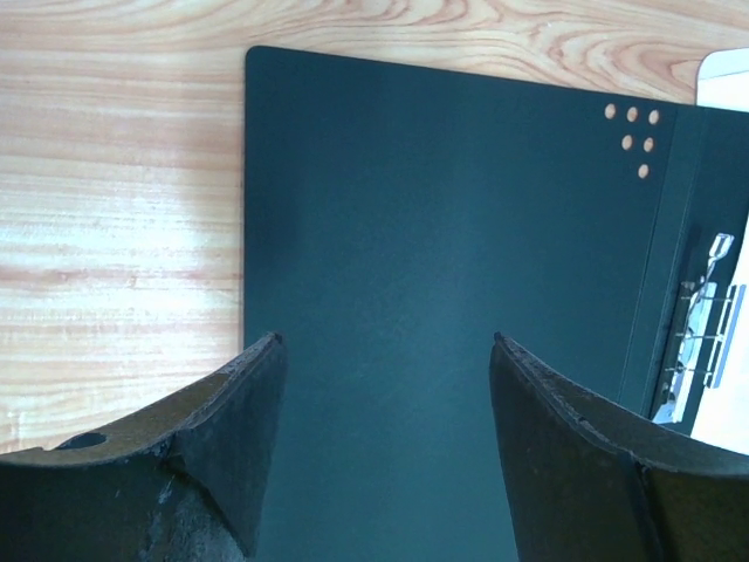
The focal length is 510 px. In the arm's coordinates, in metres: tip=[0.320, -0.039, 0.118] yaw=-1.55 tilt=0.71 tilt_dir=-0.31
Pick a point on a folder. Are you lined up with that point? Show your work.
Folder: at (475, 205)
Going straight down, the gripper lands at: (328, 273)
Offset right in the picture: about 0.077 m
Offset up in the picture: about 0.033 m
Picture right, in the arm's axes = (cos(yaw), sin(yaw)) = (cos(-1.55), sin(-1.55)) = (0.021, -1.000)
Picture up, in the arm's axes = (-sin(yaw), cos(yaw)) = (1.000, 0.021)
Move = offset right * picture right + offset up * picture up = 0.077 * (0.021, -1.000) + 0.033 * (1.000, 0.021) = (0.035, -0.076) m
Target = tip + move = (0.320, -0.039) + (0.035, -0.076) = (0.355, -0.115) m
Length of the move = sqrt(0.035^2 + (-0.076)^2) = 0.084 m
Lined up (within 0.02 m)? 0.084 >= 0.02, so no
